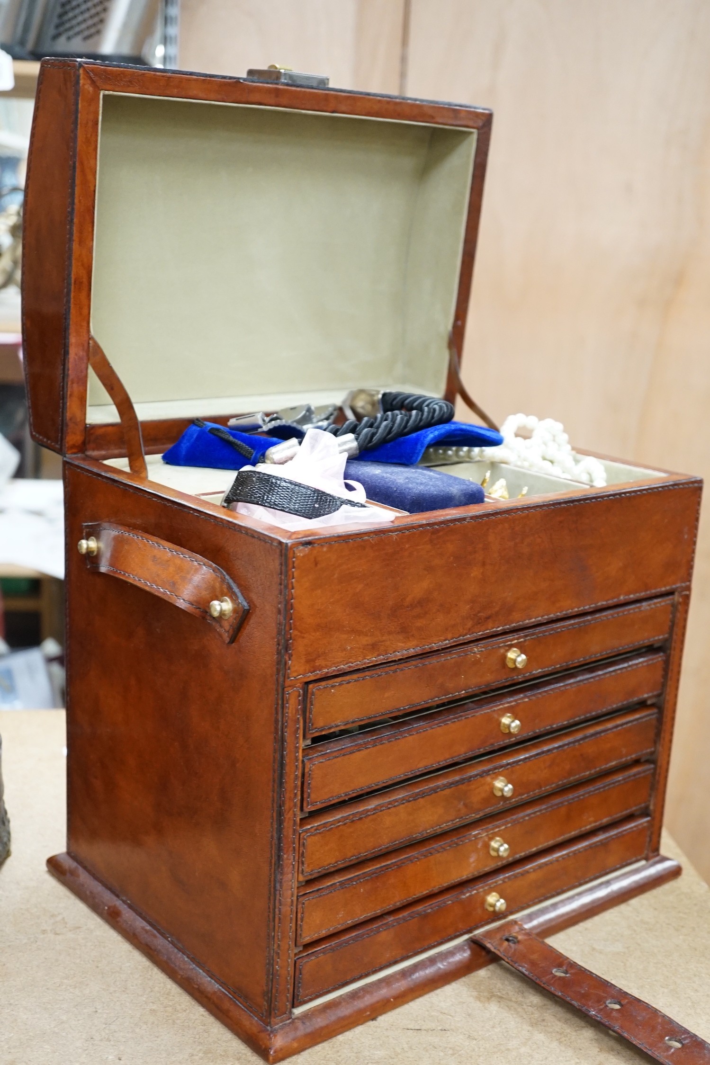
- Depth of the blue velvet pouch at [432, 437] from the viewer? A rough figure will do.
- 997mm
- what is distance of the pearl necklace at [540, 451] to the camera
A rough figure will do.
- 1052mm
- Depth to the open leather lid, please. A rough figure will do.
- 1060mm
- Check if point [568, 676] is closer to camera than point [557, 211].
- Yes
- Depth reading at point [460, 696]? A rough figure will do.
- 903mm
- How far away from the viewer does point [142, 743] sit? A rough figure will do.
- 914mm
